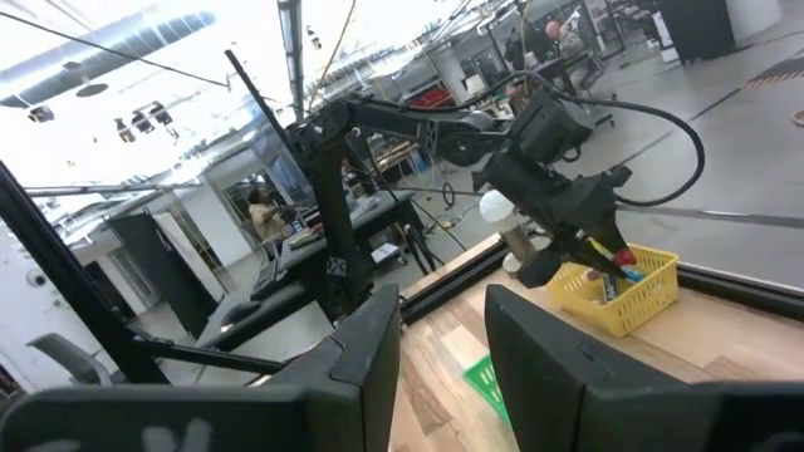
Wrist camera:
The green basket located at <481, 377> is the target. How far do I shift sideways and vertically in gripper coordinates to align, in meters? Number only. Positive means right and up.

(+0.076, -0.264)

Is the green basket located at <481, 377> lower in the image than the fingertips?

yes

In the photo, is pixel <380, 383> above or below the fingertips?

below

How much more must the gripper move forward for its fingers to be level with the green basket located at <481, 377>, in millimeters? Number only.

275

